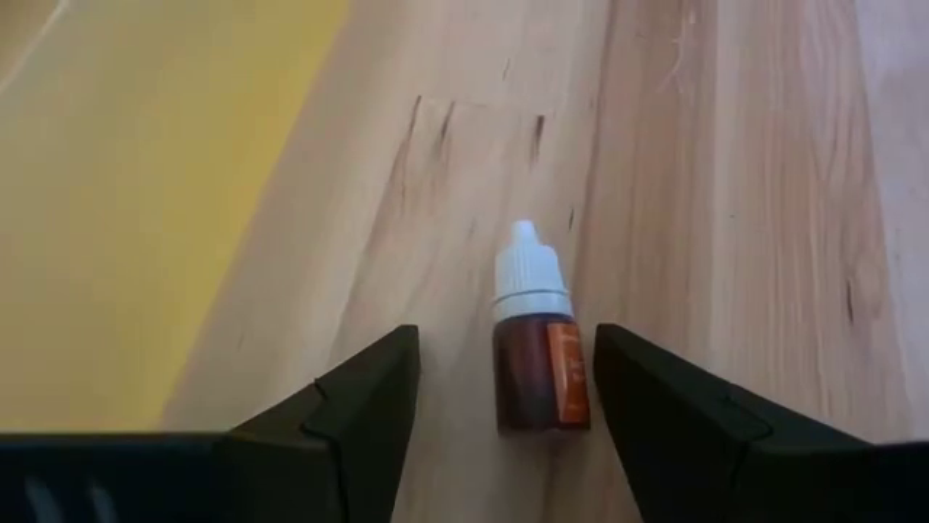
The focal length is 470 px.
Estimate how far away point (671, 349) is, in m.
0.11
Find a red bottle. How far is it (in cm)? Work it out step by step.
Position in the image: (540, 378)
Endpoints: (495, 328), (575, 324)
Apparent size = √((575 - 495)² + (328 - 324)²) = 80 px
Real size ≈ 1.8 cm
Distance = focal length · real size / apparent size = 470 · 1.8 / 80 = 10.6 cm
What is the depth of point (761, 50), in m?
0.15
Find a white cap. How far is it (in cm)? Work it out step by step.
Position in the image: (530, 284)
Endpoints: (495, 272), (557, 267)
Apparent size = √((557 - 495)² + (272 - 267)²) = 62 px
Real size ≈ 1.5 cm
Distance = focal length · real size / apparent size = 470 · 1.5 / 62 = 11.4 cm
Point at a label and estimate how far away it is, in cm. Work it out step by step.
Position in the image: (566, 353)
Endpoints: (562, 322), (575, 423)
Apparent size = √((575 - 562)² + (423 - 322)²) = 102 px
Real size ≈ 2.1 cm
Distance = focal length · real size / apparent size = 470 · 2.1 / 102 = 9.7 cm
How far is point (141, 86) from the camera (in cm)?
14.4
